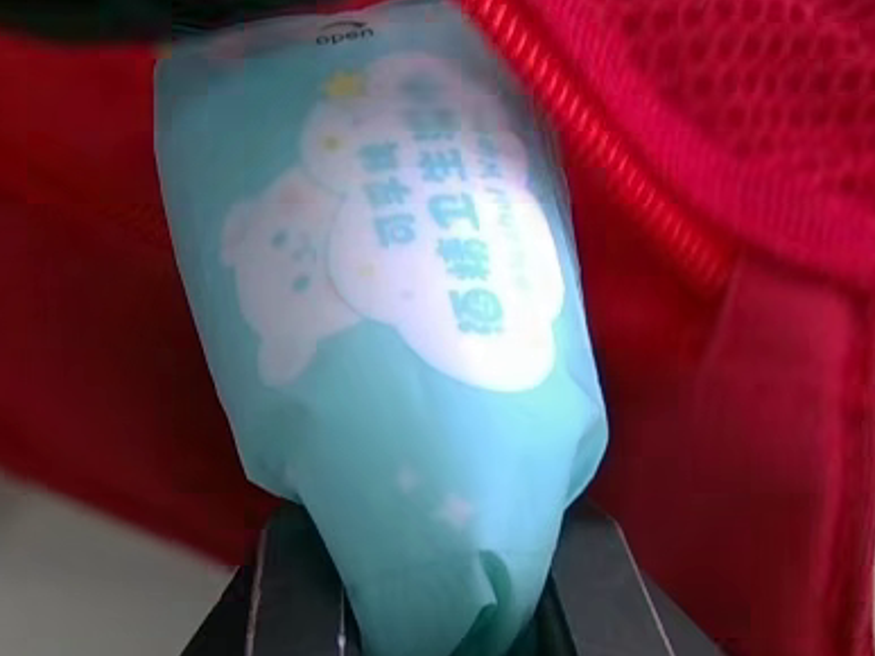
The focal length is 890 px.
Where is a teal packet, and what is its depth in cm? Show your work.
Location: (385, 297)
Opposite edges: (242, 463), (594, 353)
Span in the image = √((594 - 242)² + (463 - 353)²) = 369 px
Physical span ≈ 3.2 cm
Depth = focal length · physical span / span in the image = 890 · 3.2 / 369 = 7.7 cm
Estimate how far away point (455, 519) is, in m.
0.065
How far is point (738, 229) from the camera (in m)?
0.095
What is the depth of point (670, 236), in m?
0.092
